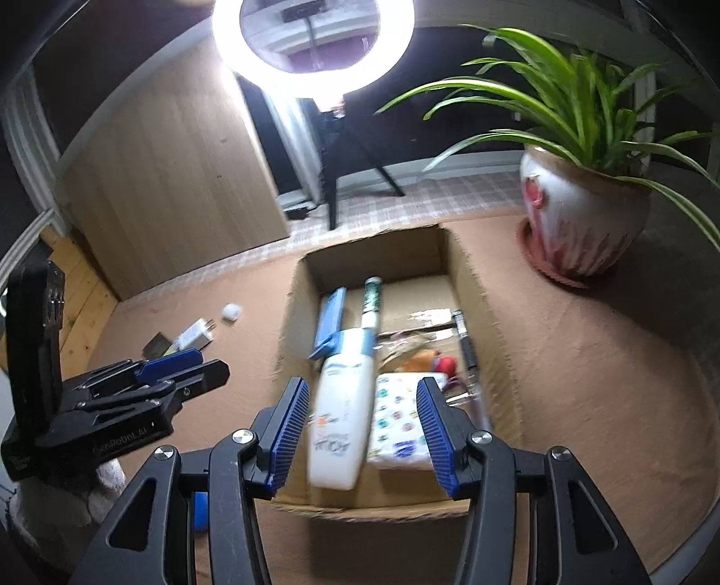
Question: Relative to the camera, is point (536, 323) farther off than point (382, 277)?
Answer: No

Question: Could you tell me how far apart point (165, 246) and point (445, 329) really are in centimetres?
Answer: Roughly 55.7 centimetres.

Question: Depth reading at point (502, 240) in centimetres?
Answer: The camera is 32.9 centimetres from point (502, 240).

